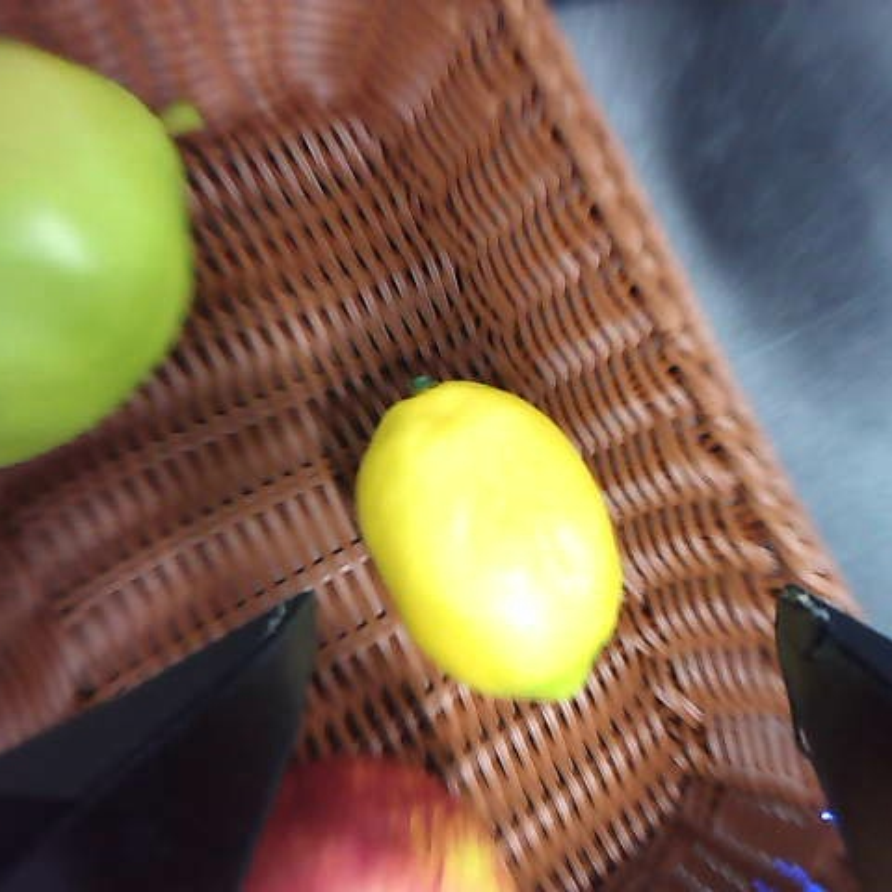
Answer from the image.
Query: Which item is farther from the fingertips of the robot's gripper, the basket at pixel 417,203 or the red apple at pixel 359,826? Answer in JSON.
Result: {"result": "basket"}
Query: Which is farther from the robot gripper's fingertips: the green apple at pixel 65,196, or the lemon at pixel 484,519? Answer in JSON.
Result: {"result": "green apple"}
